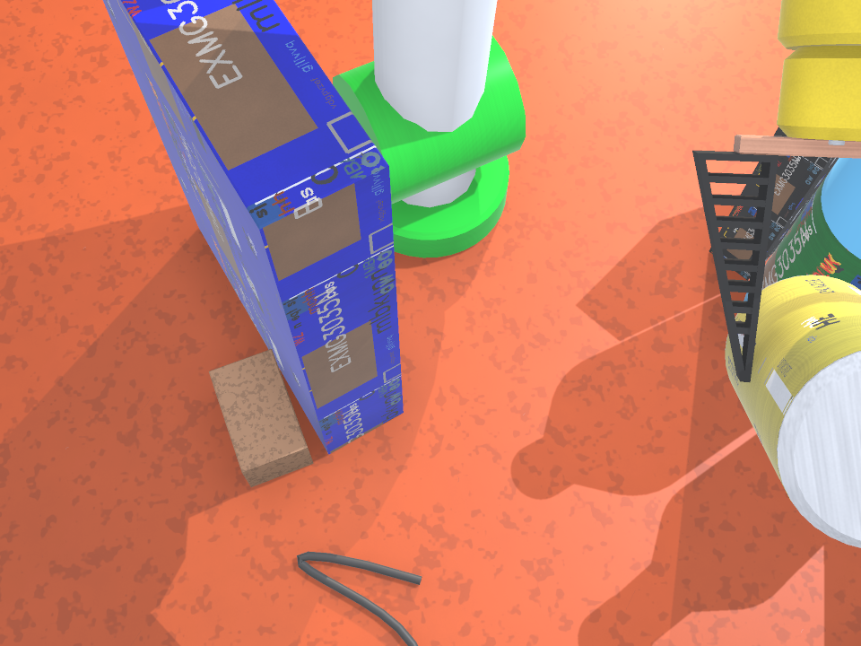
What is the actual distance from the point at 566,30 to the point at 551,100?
0.259 feet

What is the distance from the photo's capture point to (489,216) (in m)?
0.706

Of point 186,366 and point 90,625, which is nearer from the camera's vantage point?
point 90,625

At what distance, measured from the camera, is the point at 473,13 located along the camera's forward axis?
52.3cm

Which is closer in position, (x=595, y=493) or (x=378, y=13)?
(x=378, y=13)

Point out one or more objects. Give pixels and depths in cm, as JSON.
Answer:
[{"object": "box", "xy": [279, 196], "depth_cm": 38.5}]

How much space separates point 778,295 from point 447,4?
0.814 ft

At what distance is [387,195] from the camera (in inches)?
16.19

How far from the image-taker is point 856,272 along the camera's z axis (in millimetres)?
561

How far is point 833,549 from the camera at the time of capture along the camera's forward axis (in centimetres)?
63.2

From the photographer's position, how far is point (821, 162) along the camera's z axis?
1.903 feet

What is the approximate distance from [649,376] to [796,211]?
15.4 cm

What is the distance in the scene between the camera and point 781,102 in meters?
0.316

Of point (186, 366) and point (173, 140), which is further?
point (186, 366)

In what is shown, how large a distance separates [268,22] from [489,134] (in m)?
0.240

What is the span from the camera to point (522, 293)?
0.713m

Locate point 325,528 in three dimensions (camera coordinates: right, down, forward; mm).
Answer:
(-72, 140, 636)

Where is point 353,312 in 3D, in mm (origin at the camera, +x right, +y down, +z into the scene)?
(-40, -5, 491)
